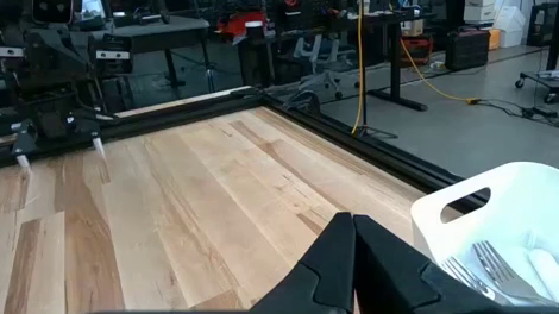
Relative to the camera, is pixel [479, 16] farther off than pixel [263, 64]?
yes

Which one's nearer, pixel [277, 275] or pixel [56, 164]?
pixel [277, 275]

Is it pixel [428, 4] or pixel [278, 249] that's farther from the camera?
pixel [428, 4]

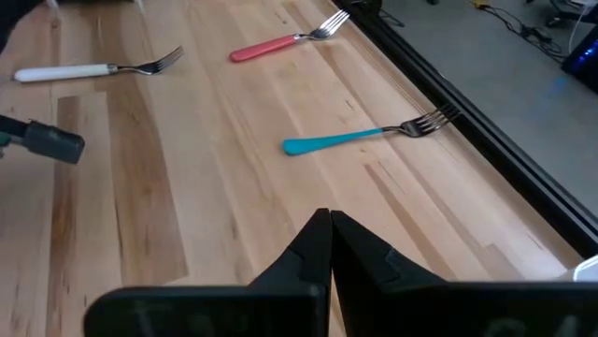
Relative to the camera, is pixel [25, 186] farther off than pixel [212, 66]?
no

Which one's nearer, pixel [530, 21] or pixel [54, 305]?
pixel [54, 305]

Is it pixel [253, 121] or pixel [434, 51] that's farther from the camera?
pixel [434, 51]

